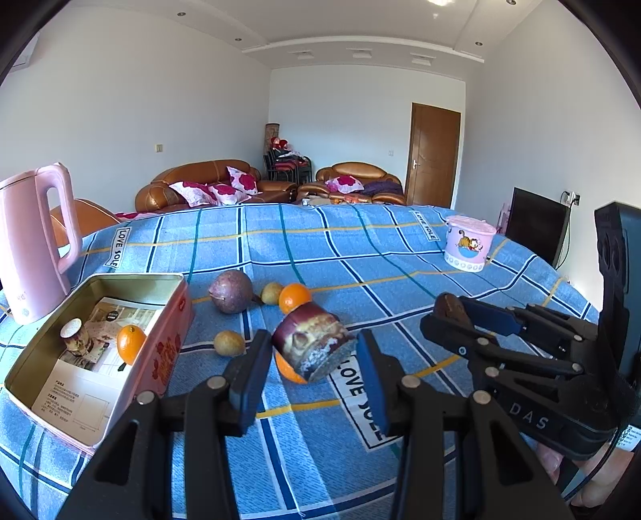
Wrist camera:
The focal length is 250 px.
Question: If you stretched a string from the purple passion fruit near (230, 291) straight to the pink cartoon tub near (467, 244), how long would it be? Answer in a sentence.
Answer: Between the purple passion fruit near (230, 291) and the pink cartoon tub near (467, 244), the distance is 382 mm.

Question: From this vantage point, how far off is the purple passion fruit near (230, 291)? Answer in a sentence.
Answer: The depth of the purple passion fruit near (230, 291) is 236 mm.

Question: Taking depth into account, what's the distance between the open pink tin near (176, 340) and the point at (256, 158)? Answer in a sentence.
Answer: A string stretched from the open pink tin near (176, 340) to the point at (256, 158) would measure 4311 mm.

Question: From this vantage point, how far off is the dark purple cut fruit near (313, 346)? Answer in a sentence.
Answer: The camera sees the dark purple cut fruit near (313, 346) at a depth of 105 mm.

